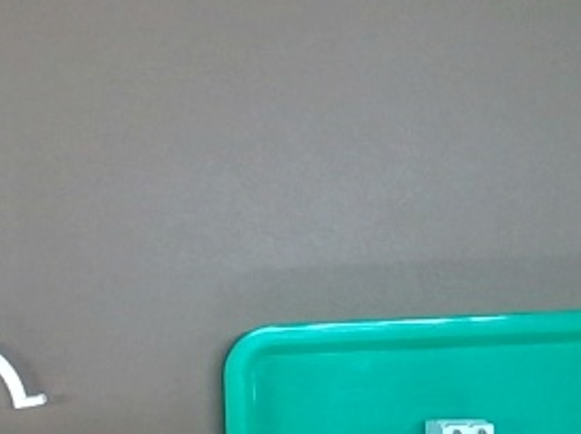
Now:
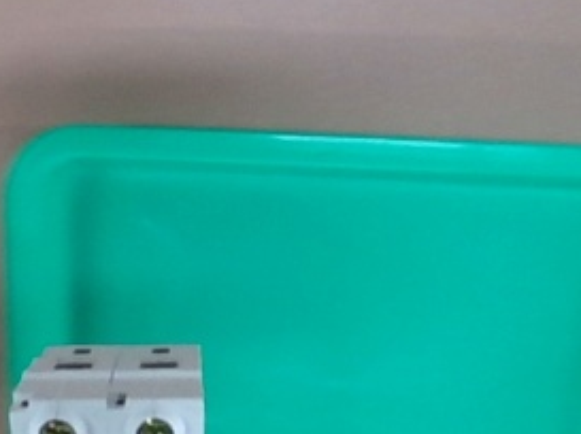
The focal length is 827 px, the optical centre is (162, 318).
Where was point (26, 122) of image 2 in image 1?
[226, 330]
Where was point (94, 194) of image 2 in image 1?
[272, 373]
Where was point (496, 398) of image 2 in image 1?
out of view
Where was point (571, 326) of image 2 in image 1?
out of view
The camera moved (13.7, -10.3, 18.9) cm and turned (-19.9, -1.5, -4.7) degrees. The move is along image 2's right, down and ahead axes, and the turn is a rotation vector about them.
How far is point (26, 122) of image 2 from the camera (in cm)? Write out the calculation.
In image 1: (226, 330)
Lens distortion: small
Without the rotation = (226, 330) rotated by (19.9, 1.5, 4.7) degrees = (263, 39)
Parallax in x = 263 - 26 = 237 px
Pixels from centre = 263 - 162 = 101 px
Depth = (focal length · move right - pixels from centre · move ahead) / parallax = (827 · 13.7 - 101 · 18.9) / 237 = (11329.9 - 1908.9) / 237 = 9421 / 237 = 39.8 cm
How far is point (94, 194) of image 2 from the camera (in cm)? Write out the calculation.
In image 1: (272, 373)
Lens distortion: small
Without the rotation = (272, 373) rotated by (19.9, 1.5, 4.7) degrees = (306, 90)
Parallax in x = 306 - 94 = 212 px
Pixels from centre = 306 - 162 = 144 px
Depth = (focal length · move right - pixels from centre · move ahead) / parallax = (827 · 13.7 - 144 · 18.9) / 212 = (11329.9 - 2721.6) / 212 = 8608.3 / 212 = 40.6 cm
